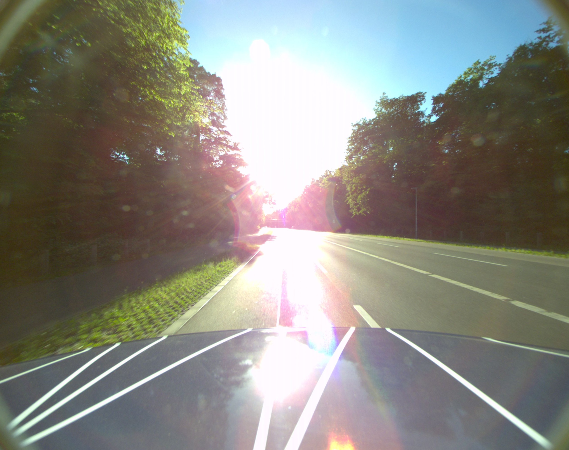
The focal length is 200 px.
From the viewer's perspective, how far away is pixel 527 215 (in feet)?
43.3

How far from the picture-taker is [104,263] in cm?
896

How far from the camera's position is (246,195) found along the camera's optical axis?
5107 cm

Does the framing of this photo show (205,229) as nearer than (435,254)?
No

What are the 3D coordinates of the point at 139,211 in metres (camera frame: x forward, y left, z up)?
(11.63, 8.53, 0.94)

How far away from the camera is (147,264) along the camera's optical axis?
29.9 feet

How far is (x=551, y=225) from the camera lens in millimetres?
11876

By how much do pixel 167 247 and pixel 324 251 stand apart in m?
11.3

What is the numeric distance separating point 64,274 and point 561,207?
81.1ft

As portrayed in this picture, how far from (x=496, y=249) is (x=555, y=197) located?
6.42m

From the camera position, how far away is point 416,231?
79.5 feet

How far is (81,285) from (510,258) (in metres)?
15.6

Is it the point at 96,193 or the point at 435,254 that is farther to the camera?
the point at 435,254

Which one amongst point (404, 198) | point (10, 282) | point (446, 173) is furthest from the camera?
point (404, 198)

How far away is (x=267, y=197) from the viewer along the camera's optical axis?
56.7 meters

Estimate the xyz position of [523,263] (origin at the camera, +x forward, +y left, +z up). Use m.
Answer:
(7.29, -8.67, -1.32)

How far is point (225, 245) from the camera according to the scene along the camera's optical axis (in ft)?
58.2

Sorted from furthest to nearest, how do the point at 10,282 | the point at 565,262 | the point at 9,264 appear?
1. the point at 565,262
2. the point at 9,264
3. the point at 10,282

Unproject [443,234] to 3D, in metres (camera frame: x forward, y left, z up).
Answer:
(20.05, -15.88, -0.70)

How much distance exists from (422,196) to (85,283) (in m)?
26.4

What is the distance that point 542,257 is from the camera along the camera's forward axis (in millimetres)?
8292

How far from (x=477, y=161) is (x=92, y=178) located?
95.8ft

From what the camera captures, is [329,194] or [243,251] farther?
[329,194]
